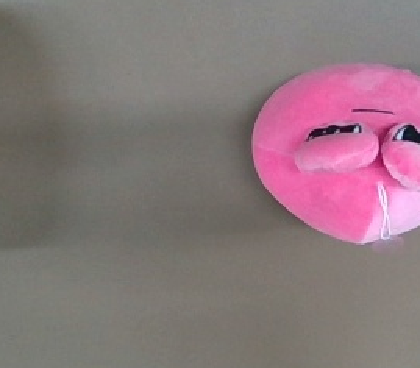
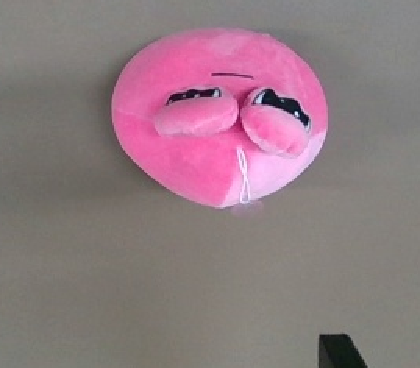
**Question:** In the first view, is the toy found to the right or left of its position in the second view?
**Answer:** right

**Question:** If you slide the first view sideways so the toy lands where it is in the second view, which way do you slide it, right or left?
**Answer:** left

